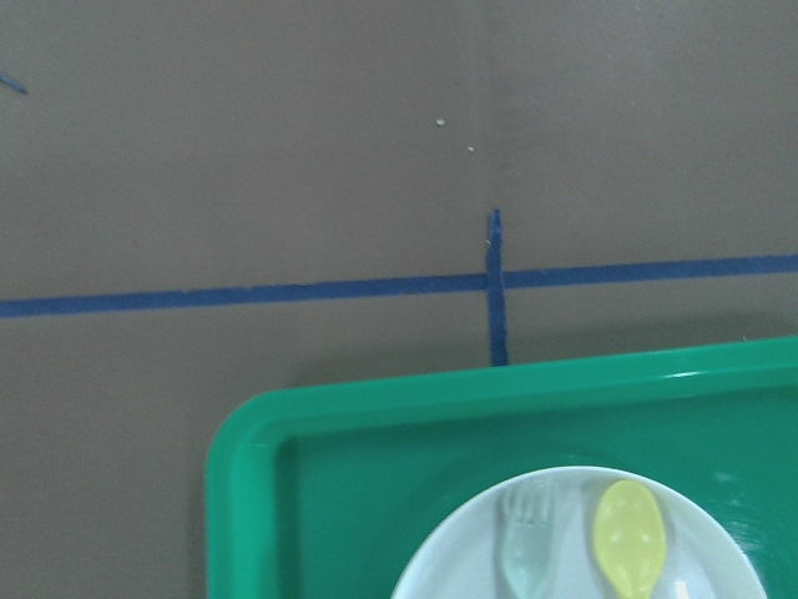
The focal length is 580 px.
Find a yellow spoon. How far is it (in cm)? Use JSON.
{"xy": [630, 545], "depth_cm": 27.9}
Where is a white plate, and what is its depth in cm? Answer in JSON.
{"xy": [455, 564], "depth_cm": 28.4}
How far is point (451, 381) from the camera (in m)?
0.273
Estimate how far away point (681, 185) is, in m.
0.320
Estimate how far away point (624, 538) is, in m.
0.280
